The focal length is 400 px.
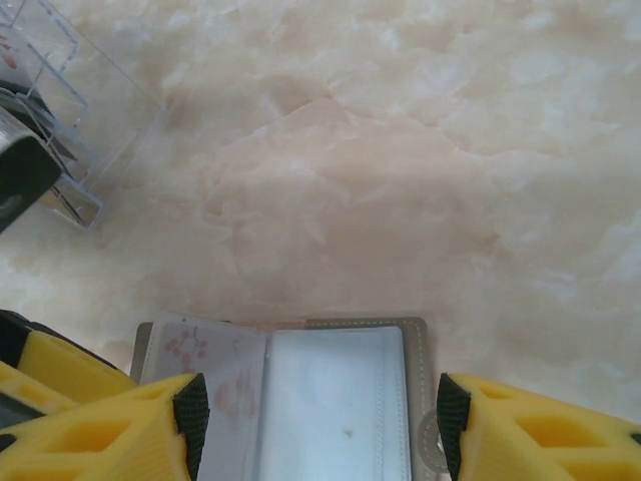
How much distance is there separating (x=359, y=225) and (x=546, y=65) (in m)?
0.129

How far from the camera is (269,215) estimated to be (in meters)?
0.227

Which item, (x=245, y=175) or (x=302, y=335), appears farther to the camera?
(x=245, y=175)

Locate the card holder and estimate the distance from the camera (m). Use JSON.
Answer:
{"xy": [332, 401], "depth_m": 0.177}

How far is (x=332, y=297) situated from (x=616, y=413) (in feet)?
0.413

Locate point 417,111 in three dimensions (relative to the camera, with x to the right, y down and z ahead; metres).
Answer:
(0.054, -0.074, 0.219)

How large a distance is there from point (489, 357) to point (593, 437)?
0.114m

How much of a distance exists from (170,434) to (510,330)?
148 mm

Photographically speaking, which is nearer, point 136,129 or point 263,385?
point 263,385

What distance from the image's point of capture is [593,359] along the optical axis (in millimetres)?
159

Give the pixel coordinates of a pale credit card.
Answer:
(200,366)

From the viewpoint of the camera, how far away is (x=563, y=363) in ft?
0.531

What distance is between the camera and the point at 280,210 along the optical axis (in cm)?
22.6

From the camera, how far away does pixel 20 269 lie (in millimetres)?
277

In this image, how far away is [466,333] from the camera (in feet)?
0.579

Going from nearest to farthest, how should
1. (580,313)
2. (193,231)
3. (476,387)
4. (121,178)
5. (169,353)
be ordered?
(476,387), (580,313), (169,353), (193,231), (121,178)

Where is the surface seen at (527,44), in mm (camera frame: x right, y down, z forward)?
(112, -109, 211)

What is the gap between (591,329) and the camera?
0.533 feet

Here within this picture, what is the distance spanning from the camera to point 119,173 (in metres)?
0.276
